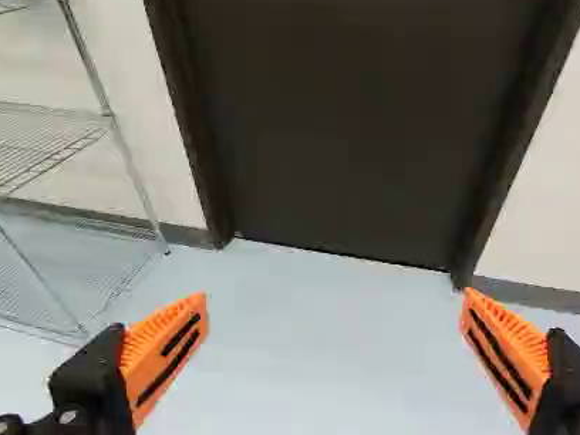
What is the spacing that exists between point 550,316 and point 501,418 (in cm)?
42.9

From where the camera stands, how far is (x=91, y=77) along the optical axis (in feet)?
3.134

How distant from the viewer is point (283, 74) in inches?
35.04

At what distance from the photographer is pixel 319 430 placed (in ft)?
2.676

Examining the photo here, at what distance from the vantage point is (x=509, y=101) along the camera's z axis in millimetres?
749

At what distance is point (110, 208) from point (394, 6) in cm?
120.2

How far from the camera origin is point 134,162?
3.958 ft

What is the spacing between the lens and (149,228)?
4.497 feet

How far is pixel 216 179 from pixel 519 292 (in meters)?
1.074

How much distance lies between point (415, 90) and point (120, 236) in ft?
3.947

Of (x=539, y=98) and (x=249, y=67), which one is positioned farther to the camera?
(x=249, y=67)

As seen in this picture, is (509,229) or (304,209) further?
(304,209)

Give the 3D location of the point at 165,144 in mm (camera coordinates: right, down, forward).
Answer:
(-385, -230, 1115)

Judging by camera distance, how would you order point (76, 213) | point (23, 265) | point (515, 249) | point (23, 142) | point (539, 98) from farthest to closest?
1. point (76, 213)
2. point (23, 142)
3. point (515, 249)
4. point (23, 265)
5. point (539, 98)

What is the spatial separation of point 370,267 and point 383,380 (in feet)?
1.307

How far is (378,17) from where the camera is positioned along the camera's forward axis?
2.418 ft

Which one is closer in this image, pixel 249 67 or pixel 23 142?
pixel 249 67

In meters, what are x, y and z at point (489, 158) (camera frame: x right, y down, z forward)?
(0.531, -0.157, 0.849)

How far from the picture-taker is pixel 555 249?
3.021 ft

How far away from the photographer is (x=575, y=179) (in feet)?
2.567

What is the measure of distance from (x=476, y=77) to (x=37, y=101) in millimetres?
1284

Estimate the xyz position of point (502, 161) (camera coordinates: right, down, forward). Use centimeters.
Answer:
(53.1, -14.1, 79.3)

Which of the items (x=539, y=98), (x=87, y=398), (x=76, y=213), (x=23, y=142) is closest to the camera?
(x=87, y=398)
